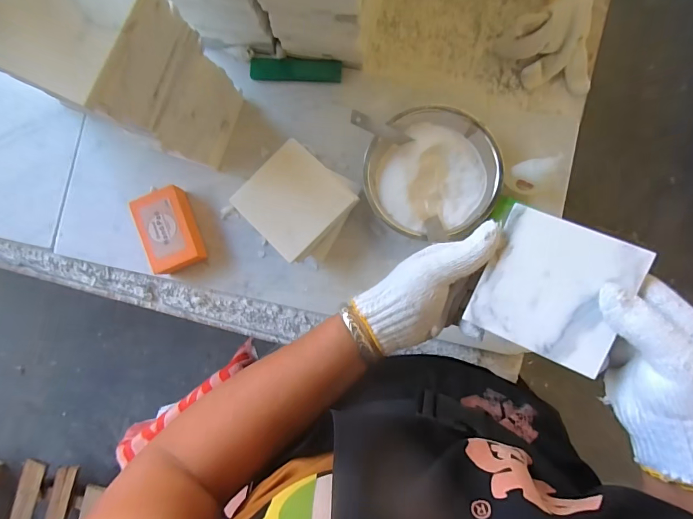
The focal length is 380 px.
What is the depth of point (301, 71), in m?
0.466
